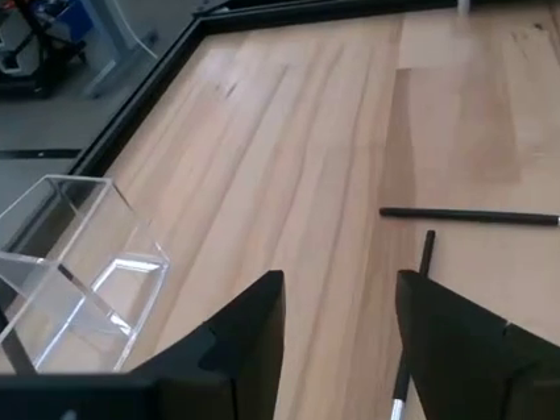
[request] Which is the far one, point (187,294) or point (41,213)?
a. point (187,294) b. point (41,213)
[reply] b
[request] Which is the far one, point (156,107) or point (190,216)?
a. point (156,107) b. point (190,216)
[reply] a
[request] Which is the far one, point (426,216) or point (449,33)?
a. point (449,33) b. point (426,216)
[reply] a
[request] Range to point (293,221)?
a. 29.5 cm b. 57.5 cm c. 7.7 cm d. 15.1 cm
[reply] a
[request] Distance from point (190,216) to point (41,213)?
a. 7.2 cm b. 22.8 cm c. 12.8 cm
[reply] c
